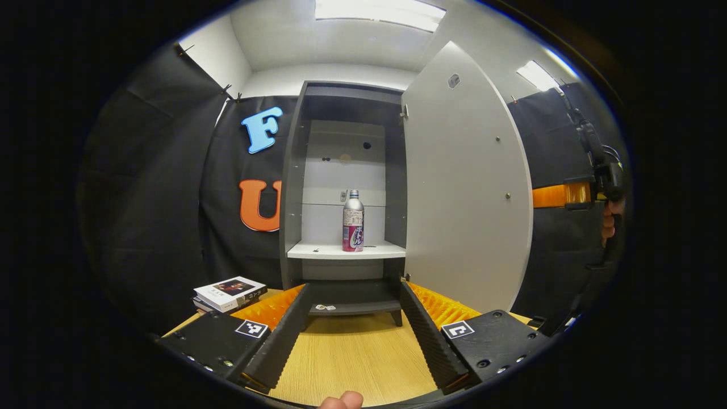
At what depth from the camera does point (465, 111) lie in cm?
25.4

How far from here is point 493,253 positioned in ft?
0.669

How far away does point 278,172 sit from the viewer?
845 mm

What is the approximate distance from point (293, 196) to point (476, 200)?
0.463 m

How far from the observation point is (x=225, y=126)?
0.745m

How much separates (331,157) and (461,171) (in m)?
0.557

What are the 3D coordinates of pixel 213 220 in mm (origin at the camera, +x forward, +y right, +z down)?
(696, -750, 81)

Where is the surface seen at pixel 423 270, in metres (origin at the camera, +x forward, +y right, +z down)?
(0.392, 0.149, 0.176)

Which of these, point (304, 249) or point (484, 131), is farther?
point (304, 249)

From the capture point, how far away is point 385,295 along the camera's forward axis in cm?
52.4

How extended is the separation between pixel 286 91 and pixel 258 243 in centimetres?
121.0

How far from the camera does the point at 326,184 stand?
2.352ft

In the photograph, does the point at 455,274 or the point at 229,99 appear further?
the point at 229,99

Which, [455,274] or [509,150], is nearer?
[509,150]

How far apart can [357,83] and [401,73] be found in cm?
118.0

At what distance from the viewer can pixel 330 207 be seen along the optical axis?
28.22 inches

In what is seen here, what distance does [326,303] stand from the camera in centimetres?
45.2
